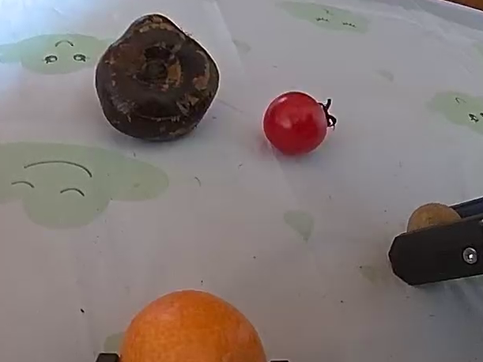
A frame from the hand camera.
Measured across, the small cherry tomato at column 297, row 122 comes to 0.026 meters.
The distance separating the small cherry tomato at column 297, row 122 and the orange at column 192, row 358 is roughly 0.117 meters.
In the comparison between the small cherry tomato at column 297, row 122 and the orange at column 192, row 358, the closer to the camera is the orange.
